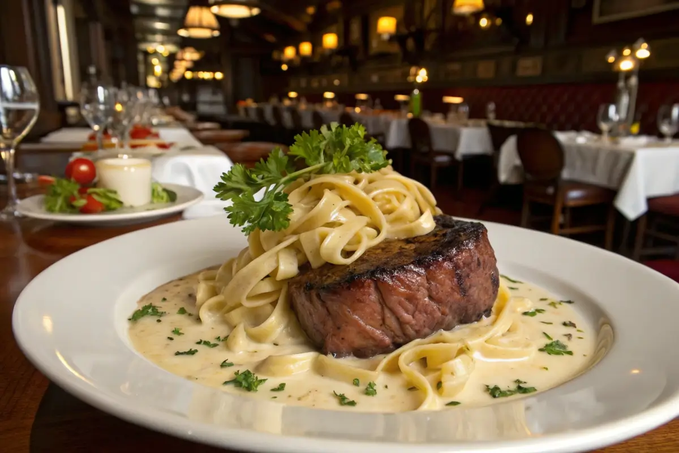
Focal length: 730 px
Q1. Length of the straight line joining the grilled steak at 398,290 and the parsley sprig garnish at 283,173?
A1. Around 9.0 centimetres.

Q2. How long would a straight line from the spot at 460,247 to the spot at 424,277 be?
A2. It comes to 2.6 centimetres.

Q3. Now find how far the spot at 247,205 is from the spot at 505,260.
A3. They're about 15.8 centimetres apart.

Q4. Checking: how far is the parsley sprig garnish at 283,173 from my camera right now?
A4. It's roughly 36.0 centimetres from the lens.

